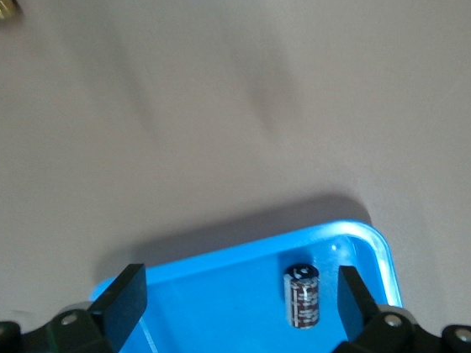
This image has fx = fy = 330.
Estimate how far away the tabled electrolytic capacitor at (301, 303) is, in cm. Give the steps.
Real size ≈ 5.3 cm
Endpoints: (300, 264), (302, 328)
Size in the image = √((302 - 300)² + (328 - 264)²) = 64 px
Depth = focal length × real size / size in the image = 330 × 5.3 / 64 = 27.3 cm
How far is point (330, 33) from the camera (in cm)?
25.1
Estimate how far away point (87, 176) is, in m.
0.287
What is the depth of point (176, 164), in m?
0.281
